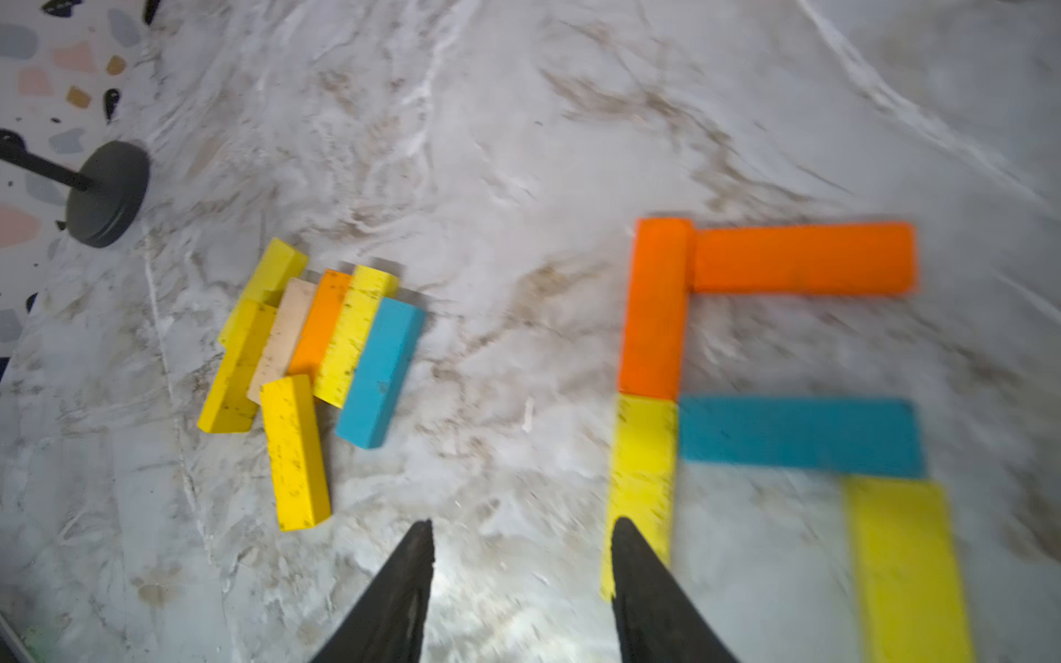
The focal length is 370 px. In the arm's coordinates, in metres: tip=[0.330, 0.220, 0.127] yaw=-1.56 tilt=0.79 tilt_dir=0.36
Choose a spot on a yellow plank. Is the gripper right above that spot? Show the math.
Yellow plank: pixel (642, 471)
Spot straight below the gripper: (594, 489)
Gap right in the picture ≈ 0.025 m
Gap up in the picture ≈ 0.011 m
Picture right, in the arm's axes = (cos(yaw), sin(yaw)) = (cos(-1.56), sin(-1.56)) = (0.011, -1.000)
Picture up, in the arm's axes = (-sin(yaw), cos(yaw)) = (1.000, 0.011)
Move = gap right × picture right + gap up × picture up = 0.025 × (0.011, -1.000) + 0.011 × (1.000, 0.011) = (0.011, -0.025) m
Goal = tip + move = (0.330, 0.220) + (0.011, -0.025) = (0.341, 0.195) m
Length of the move = √(0.011² + (-0.025)²) = 0.027 m
Lined up (within 0.02 m)? 0.027 ≥ 0.02, so no
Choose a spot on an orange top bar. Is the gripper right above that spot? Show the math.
Orange top bar: pixel (803, 257)
Spot straight below the gripper: (594, 489)
Gap right in the picture ≈ 0.104 m
Gap up in the picture ≈ 0.101 m
Picture right, in the arm's axes = (cos(yaw), sin(yaw)) = (cos(-1.56), sin(-1.56)) = (0.011, -1.000)
Picture up, in the arm's axes = (-sin(yaw), cos(yaw)) = (1.000, 0.011)
Move = gap right × picture right + gap up × picture up = 0.104 × (0.011, -1.000) + 0.101 × (1.000, 0.011) = (0.102, -0.103) m
Goal = tip + move = (0.330, 0.220) + (0.102, -0.103) = (0.432, 0.117) m
Length of the move = √(0.102² + (-0.103)²) = 0.145 m
Lined up (within 0.02 m)? 0.145 ≥ 0.02, so no
